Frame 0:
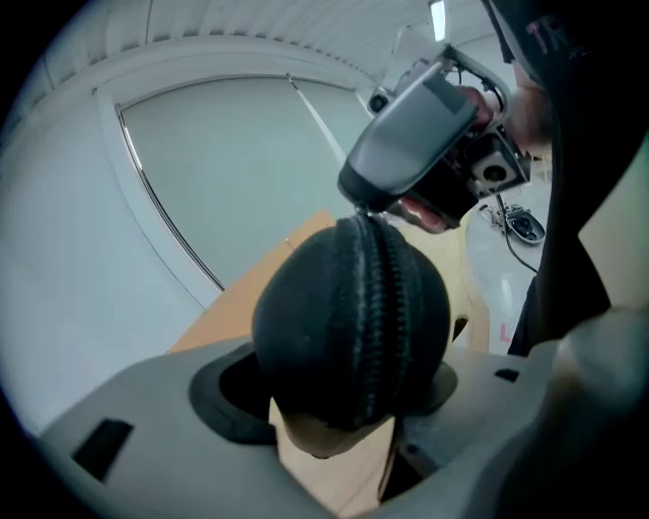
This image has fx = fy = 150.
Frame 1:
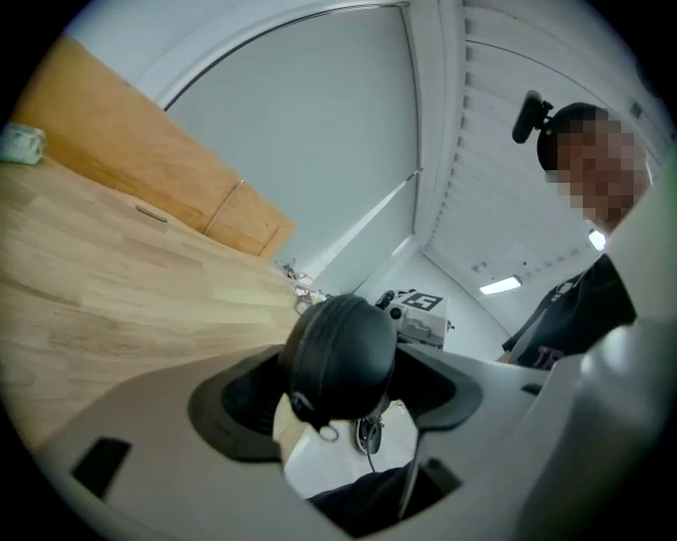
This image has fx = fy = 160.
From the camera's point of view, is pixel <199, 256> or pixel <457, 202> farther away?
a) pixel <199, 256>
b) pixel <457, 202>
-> b
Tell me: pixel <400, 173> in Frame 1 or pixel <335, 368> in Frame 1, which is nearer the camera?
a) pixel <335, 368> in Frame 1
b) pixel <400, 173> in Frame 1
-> a
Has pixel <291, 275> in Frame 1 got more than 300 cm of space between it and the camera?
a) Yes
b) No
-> b
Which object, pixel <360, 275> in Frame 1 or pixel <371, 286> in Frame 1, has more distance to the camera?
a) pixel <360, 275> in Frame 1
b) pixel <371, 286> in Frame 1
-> b
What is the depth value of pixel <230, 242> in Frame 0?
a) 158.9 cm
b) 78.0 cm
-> b
